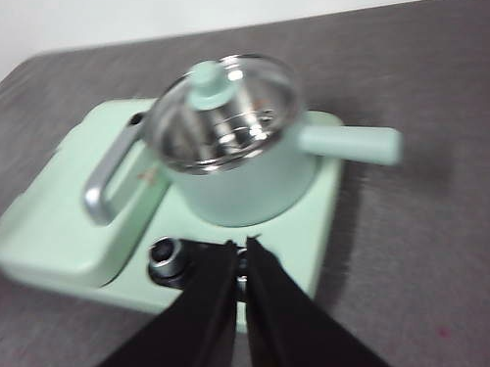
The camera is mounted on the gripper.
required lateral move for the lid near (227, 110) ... Left
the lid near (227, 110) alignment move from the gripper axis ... 1 centimetre left and 4 centimetres down
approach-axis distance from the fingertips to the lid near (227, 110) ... 29 centimetres
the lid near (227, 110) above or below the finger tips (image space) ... Above
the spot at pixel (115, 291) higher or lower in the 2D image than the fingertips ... Lower
